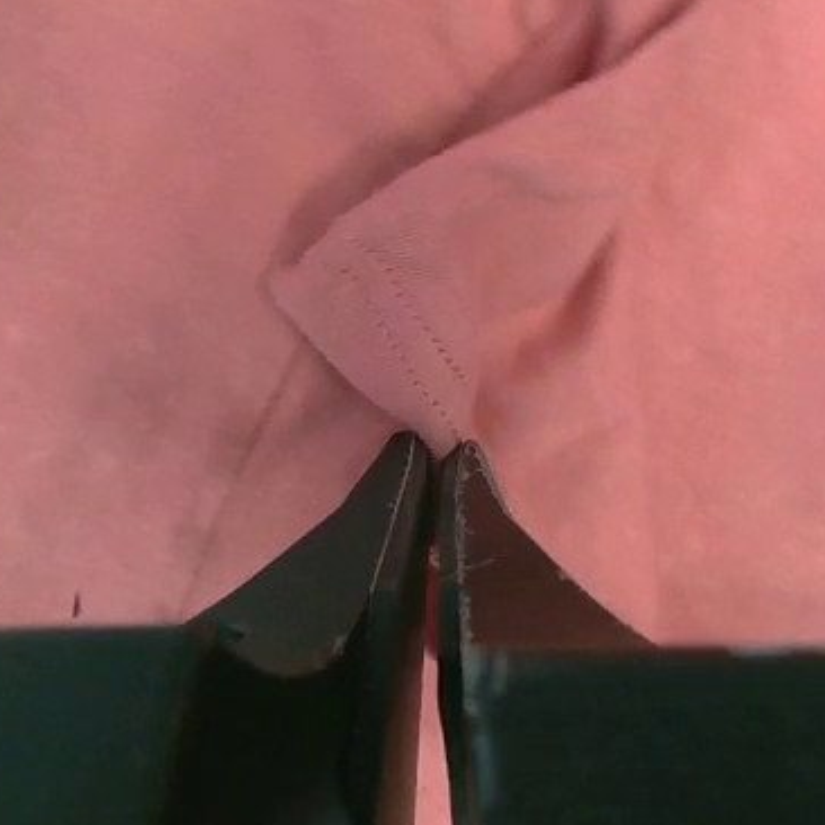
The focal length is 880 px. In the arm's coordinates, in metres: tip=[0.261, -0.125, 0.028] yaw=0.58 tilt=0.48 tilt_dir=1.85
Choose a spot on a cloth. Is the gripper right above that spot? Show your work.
Cloth: at (688, 131)
Going straight down, the gripper lands at: (435, 444)
Error right in the picture ≈ 0.047 m
Error up in the picture ≈ 0.049 m
Picture right, in the arm's axes = (cos(yaw), sin(yaw)) = (cos(0.58), sin(0.58)) = (0.836, 0.548)
Picture up, in the arm's axes = (-sin(yaw), cos(yaw)) = (-0.548, 0.836)
Move = error right · picture right + error up · picture up = 0.047 · (0.836, 0.548) + 0.049 · (-0.548, 0.836) = (0.012, 0.067) m
Goal = tip + move = (0.261, -0.125) + (0.012, 0.067) = (0.273, -0.058) m
Distance to move = √(0.012² + 0.067²) = 0.068 m
Lined up (within 0.02 m)? 0.068 ≥ 0.02, so no
